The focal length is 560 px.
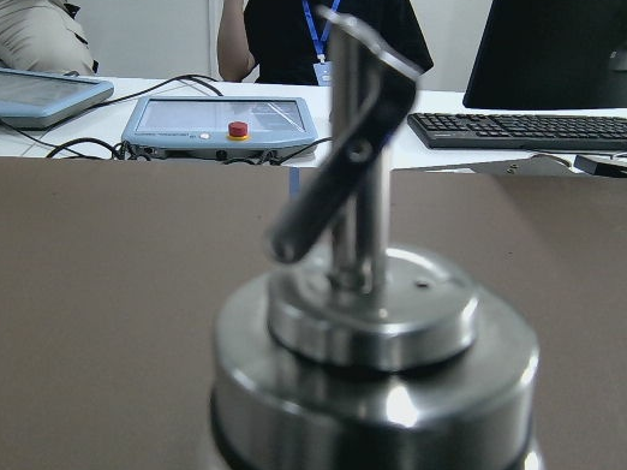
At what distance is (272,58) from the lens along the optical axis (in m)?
1.61

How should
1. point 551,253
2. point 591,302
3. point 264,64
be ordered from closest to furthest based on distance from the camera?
point 591,302
point 551,253
point 264,64

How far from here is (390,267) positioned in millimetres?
173

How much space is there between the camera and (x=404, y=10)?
1.57m

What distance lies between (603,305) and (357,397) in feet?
1.06

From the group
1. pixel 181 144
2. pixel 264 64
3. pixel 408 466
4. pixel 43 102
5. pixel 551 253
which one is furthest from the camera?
pixel 264 64

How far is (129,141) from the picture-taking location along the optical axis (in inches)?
31.96

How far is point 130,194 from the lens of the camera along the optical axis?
498mm

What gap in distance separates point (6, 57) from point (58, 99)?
538 mm

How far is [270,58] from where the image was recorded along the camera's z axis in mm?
1610

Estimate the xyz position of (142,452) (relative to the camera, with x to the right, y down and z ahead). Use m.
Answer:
(-0.082, 0.104, 0.267)

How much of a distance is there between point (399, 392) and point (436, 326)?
0.02 meters

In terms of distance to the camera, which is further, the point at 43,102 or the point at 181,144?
the point at 43,102

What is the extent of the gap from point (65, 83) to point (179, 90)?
0.21 meters

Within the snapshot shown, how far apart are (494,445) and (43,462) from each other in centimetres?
21.1

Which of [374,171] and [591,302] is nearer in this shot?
[374,171]

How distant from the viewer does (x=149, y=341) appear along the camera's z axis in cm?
33.4

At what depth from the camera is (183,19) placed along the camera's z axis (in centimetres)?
228.6

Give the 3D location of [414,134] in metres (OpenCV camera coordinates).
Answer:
(0.180, -0.180, 0.987)

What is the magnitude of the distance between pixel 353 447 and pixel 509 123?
979mm

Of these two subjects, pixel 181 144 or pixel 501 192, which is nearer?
pixel 501 192

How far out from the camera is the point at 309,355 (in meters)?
0.15

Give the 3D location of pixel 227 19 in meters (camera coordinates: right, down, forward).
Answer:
(-0.237, -0.595, 1.516)
